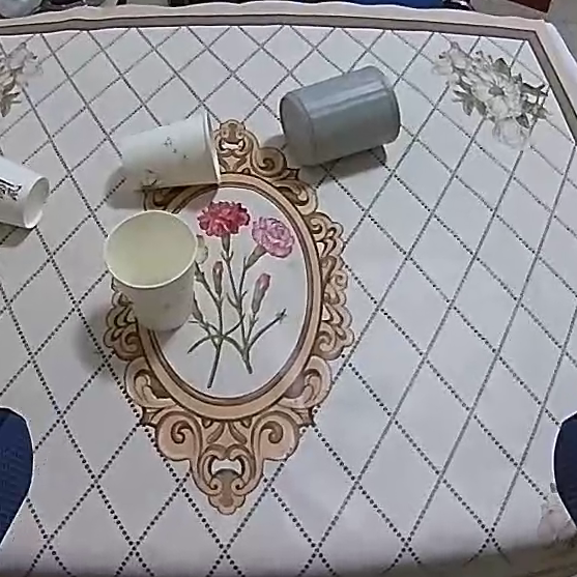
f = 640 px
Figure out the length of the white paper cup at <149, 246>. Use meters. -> Around 0.099 meters.
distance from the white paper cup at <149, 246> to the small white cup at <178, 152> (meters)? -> Around 0.127 meters.
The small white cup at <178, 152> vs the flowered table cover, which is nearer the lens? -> The flowered table cover.
